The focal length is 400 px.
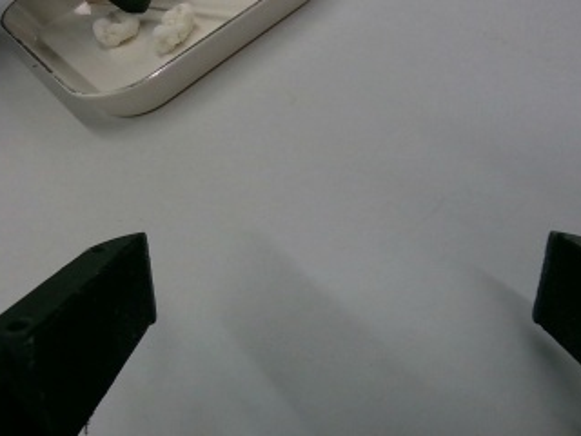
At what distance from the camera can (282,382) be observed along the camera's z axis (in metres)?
0.104

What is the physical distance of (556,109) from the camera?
13.4 cm

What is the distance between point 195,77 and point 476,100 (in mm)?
121

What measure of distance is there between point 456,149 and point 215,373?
105mm

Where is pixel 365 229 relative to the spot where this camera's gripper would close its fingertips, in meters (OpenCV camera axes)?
(0.010, -0.003, 0.012)

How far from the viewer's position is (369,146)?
0.143 m

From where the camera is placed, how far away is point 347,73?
168 mm

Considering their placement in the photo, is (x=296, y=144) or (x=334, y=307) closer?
(x=334, y=307)

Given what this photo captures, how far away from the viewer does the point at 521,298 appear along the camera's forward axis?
4.01 inches

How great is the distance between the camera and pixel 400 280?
11.2cm

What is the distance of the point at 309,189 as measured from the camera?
13.7 cm

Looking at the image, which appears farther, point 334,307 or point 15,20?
point 15,20

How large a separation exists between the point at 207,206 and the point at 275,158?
0.100 feet

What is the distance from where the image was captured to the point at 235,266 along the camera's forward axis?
12.7 cm

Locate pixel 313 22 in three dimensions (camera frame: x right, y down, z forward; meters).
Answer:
(0.011, -0.097, 0.195)

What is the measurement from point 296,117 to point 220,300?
8.0 centimetres

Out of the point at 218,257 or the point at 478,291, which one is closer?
the point at 478,291

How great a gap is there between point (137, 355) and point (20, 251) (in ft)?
0.234

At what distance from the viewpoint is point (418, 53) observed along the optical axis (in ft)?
0.543

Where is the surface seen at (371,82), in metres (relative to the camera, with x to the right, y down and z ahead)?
(0.033, -0.056, 0.161)

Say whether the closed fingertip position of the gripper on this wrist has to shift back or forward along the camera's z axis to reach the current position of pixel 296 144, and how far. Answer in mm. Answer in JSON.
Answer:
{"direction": "forward", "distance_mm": 39}

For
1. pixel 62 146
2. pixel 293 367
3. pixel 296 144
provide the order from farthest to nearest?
pixel 62 146 > pixel 296 144 > pixel 293 367

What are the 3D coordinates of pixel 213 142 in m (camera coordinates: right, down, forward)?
(-0.031, -0.031, 0.162)

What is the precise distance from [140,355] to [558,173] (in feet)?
0.455

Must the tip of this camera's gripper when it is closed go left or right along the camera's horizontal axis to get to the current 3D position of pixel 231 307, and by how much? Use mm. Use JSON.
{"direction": "left", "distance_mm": 31}

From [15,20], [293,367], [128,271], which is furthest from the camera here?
[15,20]

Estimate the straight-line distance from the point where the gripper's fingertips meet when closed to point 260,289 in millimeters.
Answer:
28
